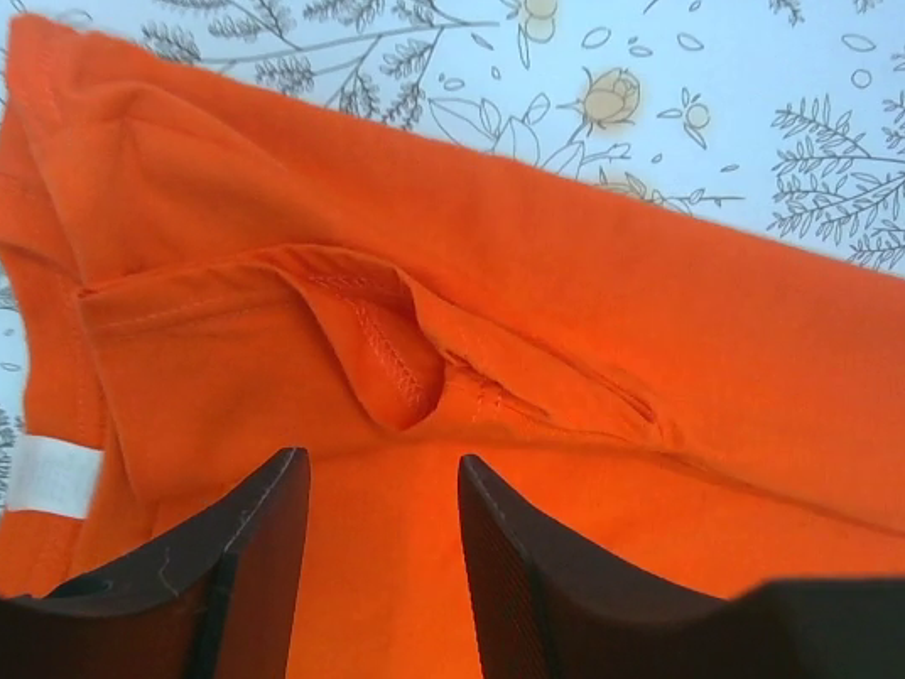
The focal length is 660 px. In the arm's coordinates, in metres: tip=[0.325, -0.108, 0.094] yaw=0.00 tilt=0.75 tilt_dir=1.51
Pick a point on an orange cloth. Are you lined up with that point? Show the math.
Orange cloth: pixel (255, 272)
Spot straight below the gripper: (368, 419)
Offset right in the picture ≈ -0.035 m
Offset up in the picture ≈ 0.047 m
Picture right, in the arm's axes = (cos(yaw), sin(yaw)) = (cos(0.00), sin(0.00)) = (1.000, 0.000)
Picture up, in the arm's axes = (-sin(yaw), cos(yaw)) = (0.000, 1.000)
Move = offset right × picture right + offset up × picture up = -0.035 × (1.000, 0.000) + 0.047 × (0.000, 1.000) = (-0.035, 0.047) m
Goal = tip + move = (0.325, -0.108) + (-0.035, 0.047) = (0.290, -0.061) m
Distance to move = √((-0.035)² + 0.047²) = 0.059 m
Lined up (within 0.02 m)? 0.059 ≥ 0.02, so no
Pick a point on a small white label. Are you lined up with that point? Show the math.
Small white label: pixel (53, 473)
Spot straight below the gripper: (368, 419)
Offset right in the picture ≈ -0.106 m
Offset up in the picture ≈ -0.020 m
Picture right, in the arm's axes = (cos(yaw), sin(yaw)) = (cos(0.00), sin(0.00)) = (1.000, 0.000)
Picture up, in the arm's axes = (-sin(yaw), cos(yaw)) = (0.000, 1.000)
Move = offset right × picture right + offset up × picture up = -0.106 × (1.000, 0.000) + (-0.020) × (0.000, 1.000) = (-0.106, -0.020) m
Goal = tip + move = (0.325, -0.108) + (-0.106, -0.020) = (0.219, -0.128) m
Distance to move = √((-0.106)² + (-0.020)²) = 0.108 m
Lined up (within 0.02 m)? 0.108 ≥ 0.02, so no
